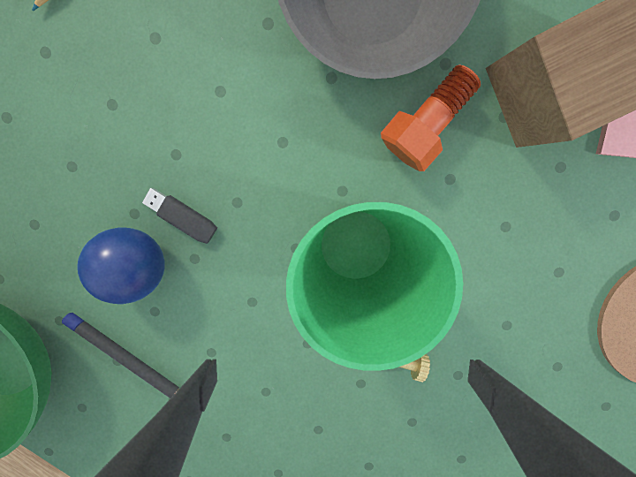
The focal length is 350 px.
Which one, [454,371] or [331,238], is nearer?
[331,238]

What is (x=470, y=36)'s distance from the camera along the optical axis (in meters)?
0.220

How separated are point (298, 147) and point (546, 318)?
212 millimetres

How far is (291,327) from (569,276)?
198 mm

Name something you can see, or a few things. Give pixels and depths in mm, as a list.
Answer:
- cup (374,286): 229 mm
- bolt (419,368): 245 mm
- ball (121,265): 205 mm
- block (570,76): 173 mm
- USB stick (180,215): 236 mm
- pen (119,354): 256 mm

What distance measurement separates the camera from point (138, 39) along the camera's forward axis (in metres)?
0.225

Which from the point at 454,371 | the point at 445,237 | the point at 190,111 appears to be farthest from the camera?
the point at 454,371

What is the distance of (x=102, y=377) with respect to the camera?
0.270 m

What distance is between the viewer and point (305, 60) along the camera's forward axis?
22.5 cm

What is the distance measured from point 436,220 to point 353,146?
0.248 ft

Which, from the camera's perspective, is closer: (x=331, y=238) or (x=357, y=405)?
(x=331, y=238)

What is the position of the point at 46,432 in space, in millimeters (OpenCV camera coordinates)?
(-214, 153, 280)

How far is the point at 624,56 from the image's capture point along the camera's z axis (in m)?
0.171

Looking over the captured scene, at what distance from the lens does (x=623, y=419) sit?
267 millimetres

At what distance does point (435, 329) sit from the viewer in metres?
0.158

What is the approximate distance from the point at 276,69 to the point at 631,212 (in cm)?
25.3

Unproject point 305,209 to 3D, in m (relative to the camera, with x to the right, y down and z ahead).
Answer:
(-0.009, -0.020, 0.242)

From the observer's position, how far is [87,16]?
0.223m
